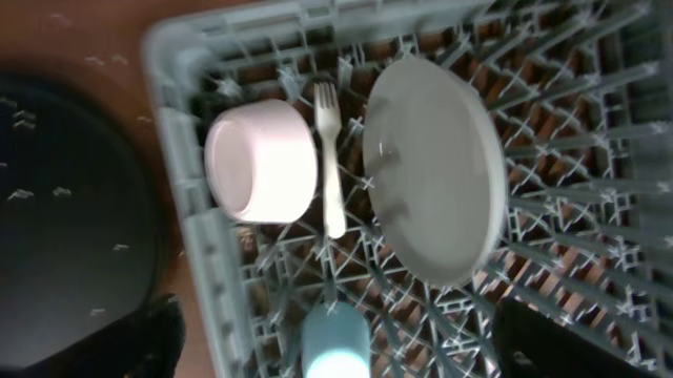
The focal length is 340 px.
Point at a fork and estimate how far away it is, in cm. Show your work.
Location: (328, 116)
Edge pixels: (324, 83), (338, 237)
Size in pixels = √((338 - 324)² + (237 - 83)²) = 155 px
Real size ≈ 16.6 cm
Distance from the camera = focal length · real size / size in pixels = 340 · 16.6 / 155 = 36.4 cm
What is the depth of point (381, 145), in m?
0.36
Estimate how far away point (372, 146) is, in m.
0.37
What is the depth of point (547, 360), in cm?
7.1
